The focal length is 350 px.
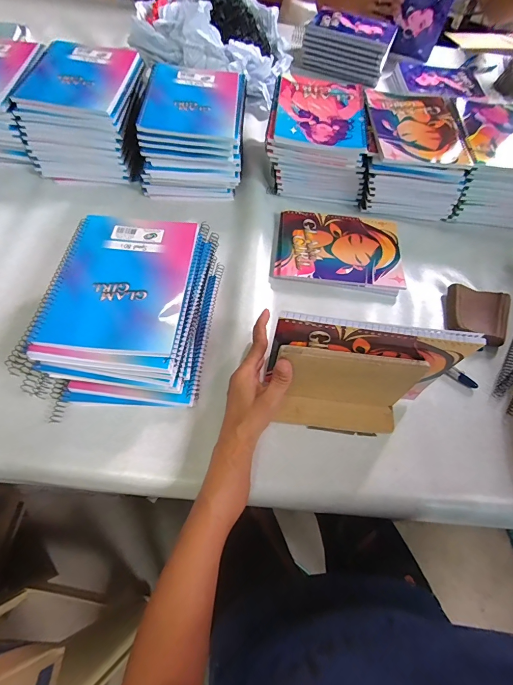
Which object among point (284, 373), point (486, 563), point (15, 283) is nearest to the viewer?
point (284, 373)

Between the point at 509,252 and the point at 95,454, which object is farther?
the point at 509,252

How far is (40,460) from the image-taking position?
387 mm

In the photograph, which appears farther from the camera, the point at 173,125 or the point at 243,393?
the point at 173,125

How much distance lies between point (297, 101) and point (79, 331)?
537 mm

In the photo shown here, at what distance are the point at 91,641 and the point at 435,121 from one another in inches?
52.33

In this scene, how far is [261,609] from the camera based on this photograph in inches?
18.66

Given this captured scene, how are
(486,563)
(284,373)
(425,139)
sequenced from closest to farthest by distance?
(284,373) < (425,139) < (486,563)

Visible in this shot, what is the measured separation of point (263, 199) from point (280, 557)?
1.973ft

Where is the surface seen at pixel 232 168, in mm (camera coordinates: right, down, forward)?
(-40, -291, 587)

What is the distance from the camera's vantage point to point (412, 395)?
1.464 feet

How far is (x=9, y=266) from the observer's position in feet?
1.718

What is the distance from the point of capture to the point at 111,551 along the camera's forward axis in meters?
1.055

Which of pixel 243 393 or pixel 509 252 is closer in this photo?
pixel 243 393

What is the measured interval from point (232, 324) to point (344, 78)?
84.7 centimetres

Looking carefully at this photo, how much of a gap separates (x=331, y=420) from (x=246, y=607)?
287 millimetres

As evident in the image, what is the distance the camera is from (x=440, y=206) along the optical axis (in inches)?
24.49

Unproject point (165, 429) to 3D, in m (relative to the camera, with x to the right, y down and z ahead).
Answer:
(-0.109, 0.104, 0.416)

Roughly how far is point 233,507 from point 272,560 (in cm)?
23.1

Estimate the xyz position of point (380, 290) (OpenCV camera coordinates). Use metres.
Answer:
(0.194, -0.080, 0.542)

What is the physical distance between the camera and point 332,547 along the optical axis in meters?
0.578

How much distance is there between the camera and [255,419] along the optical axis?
0.366 meters

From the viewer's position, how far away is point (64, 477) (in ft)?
1.288
